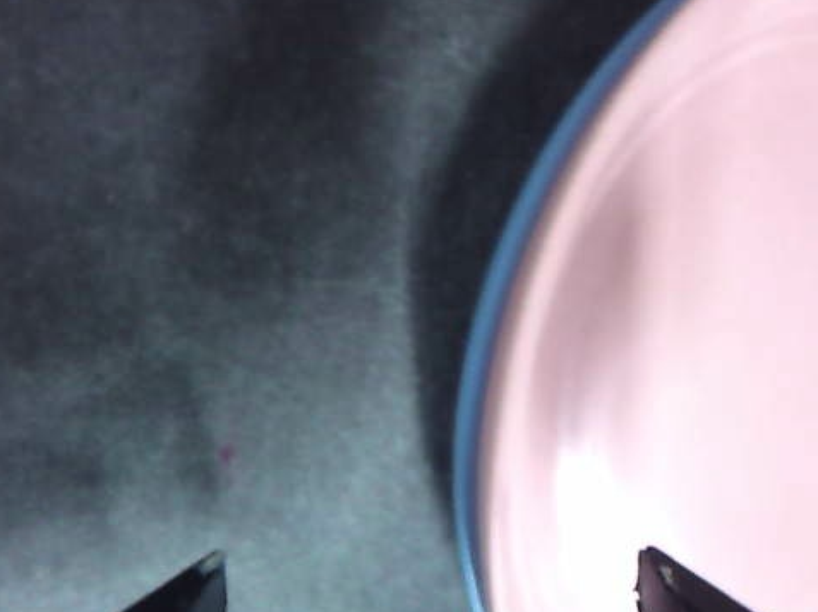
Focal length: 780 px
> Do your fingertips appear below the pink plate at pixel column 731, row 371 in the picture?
Yes.
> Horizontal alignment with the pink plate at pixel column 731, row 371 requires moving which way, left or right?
right
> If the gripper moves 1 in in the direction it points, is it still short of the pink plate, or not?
Yes.
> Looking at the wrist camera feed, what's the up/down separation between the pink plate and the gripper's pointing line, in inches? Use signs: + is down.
-0.5
